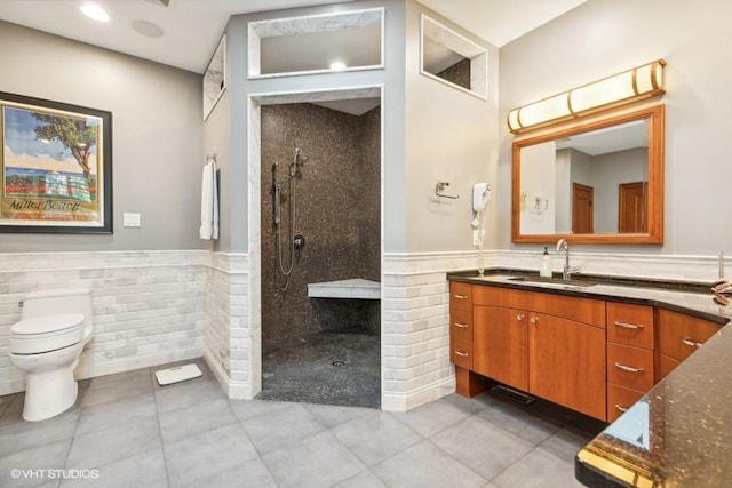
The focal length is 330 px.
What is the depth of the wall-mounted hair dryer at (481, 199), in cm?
258.0
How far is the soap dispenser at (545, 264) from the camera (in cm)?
242.0
